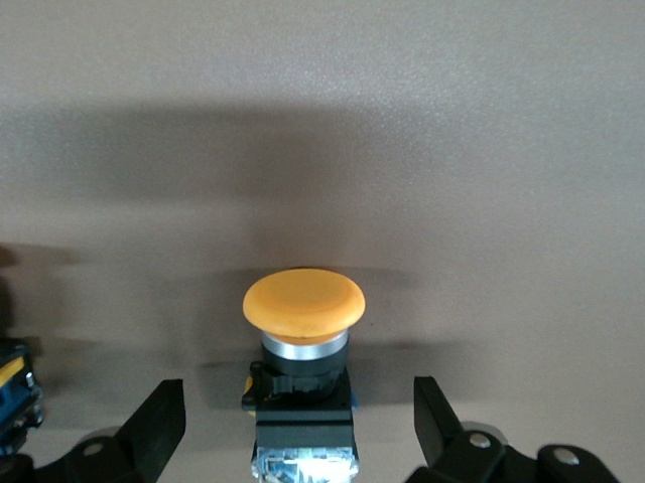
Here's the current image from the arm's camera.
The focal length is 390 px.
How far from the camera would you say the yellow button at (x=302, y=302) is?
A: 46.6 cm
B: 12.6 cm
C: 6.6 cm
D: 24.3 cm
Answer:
B
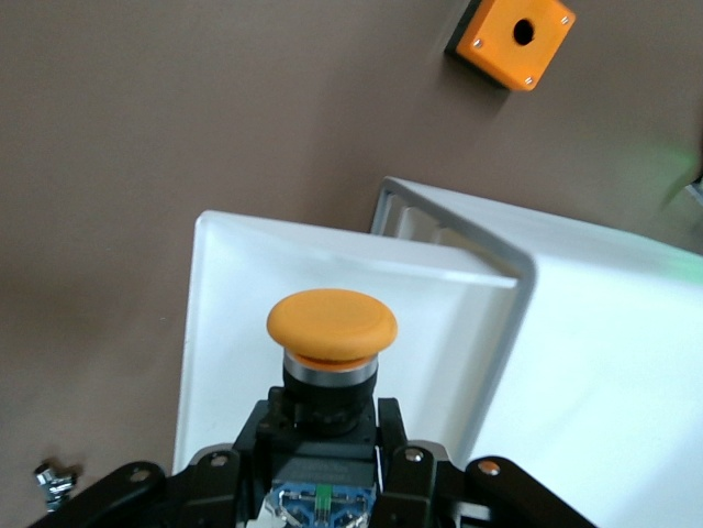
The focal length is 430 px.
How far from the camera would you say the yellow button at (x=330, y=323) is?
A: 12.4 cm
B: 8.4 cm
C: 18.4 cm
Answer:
A
